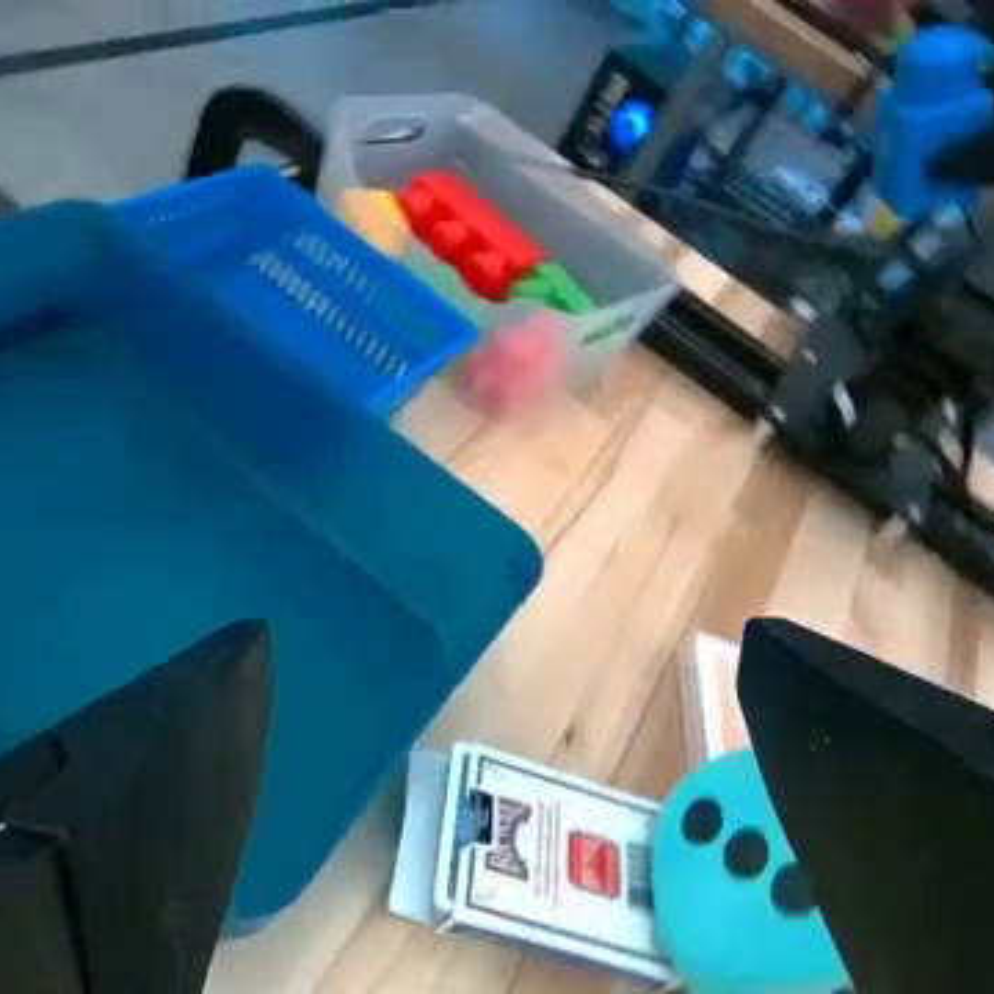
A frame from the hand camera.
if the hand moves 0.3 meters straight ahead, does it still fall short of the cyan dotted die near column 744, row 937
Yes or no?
No

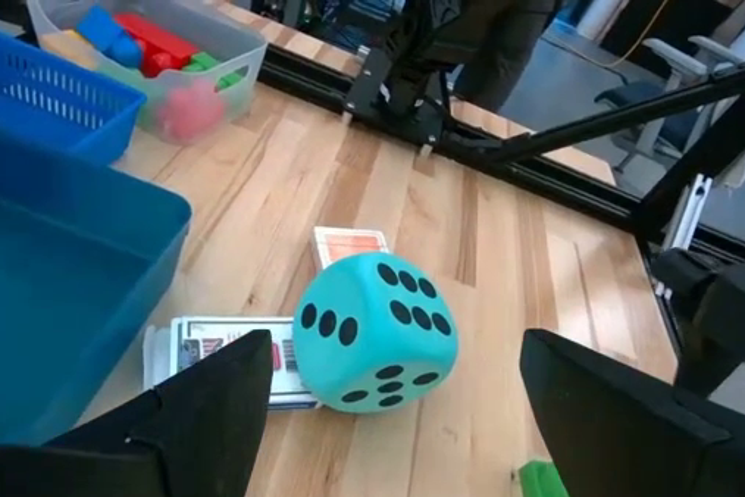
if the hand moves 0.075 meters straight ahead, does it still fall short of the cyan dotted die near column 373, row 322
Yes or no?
Yes

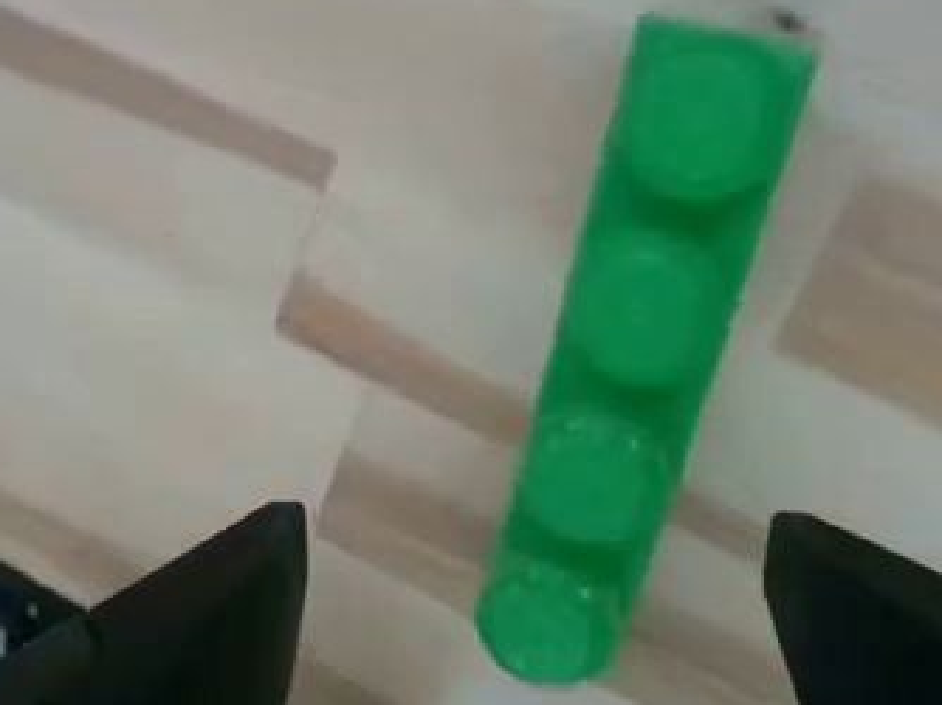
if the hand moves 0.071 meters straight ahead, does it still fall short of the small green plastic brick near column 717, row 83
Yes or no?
No

